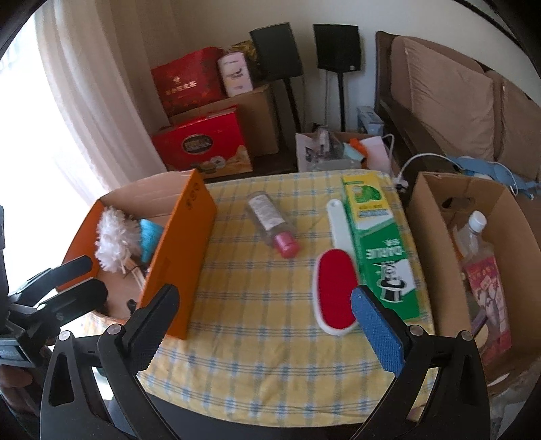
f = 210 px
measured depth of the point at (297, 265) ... 27 cm.
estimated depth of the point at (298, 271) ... 27 cm.
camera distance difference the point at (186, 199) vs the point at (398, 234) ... 6 cm.
